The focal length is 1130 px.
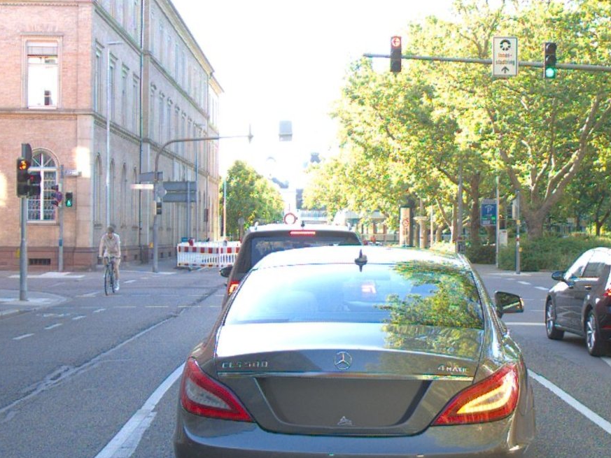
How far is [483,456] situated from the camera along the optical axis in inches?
195

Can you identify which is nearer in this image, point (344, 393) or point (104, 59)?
point (344, 393)

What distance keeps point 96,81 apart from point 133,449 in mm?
38719

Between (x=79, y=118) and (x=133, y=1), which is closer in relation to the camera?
(x=79, y=118)

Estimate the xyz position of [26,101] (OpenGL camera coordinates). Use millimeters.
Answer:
(-10886, 4748, -44577)

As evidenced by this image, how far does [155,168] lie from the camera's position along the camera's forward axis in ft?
195

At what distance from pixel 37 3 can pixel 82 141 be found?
545 centimetres

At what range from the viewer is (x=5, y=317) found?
2192 centimetres

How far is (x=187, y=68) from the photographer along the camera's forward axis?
7335cm

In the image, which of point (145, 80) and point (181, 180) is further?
point (181, 180)

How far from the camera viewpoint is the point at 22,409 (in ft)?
33.9

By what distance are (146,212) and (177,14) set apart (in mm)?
13238

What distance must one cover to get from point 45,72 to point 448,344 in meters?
41.6

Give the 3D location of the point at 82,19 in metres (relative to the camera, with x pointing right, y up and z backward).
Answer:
(-8.70, 7.78, -44.45)

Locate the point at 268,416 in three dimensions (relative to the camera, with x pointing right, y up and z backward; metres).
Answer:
(-0.17, -0.81, -5.12)

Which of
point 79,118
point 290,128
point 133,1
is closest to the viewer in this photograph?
point 79,118

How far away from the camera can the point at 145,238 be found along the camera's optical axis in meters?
56.8

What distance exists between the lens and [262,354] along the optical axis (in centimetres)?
519

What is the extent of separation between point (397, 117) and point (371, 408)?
66738mm

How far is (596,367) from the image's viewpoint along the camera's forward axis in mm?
13569

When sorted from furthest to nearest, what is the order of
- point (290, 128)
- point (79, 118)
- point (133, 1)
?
point (133, 1) > point (290, 128) > point (79, 118)

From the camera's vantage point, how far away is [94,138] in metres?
44.7

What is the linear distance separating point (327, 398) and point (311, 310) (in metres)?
0.86
